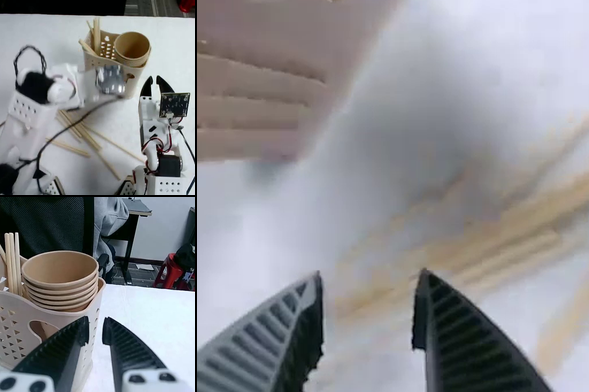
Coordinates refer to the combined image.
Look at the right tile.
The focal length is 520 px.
When the loose chopsticks at column 537, row 232 and pixel column 215, row 259 are compared by camera distance, the farther is pixel column 215, row 259.
The z-distance from the camera to pixel column 368, row 92 is 0.317m.
The distance between the lens and pixel column 521, row 61 is 0.289m.
